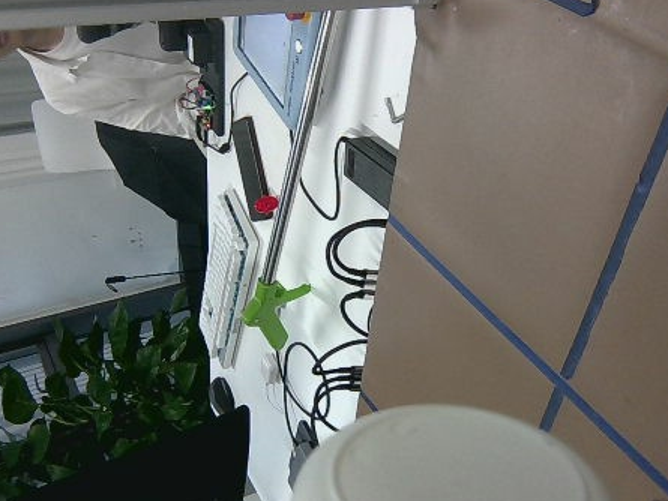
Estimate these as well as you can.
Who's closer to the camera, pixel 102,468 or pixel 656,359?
Pixel 656,359.
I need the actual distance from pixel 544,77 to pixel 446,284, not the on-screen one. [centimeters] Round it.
Approximately 21 cm.
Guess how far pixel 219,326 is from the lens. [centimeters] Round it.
Approximately 139 cm.
